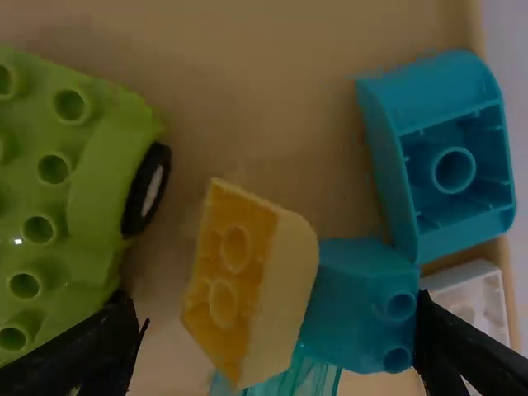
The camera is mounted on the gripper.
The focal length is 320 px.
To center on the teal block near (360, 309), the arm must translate right.
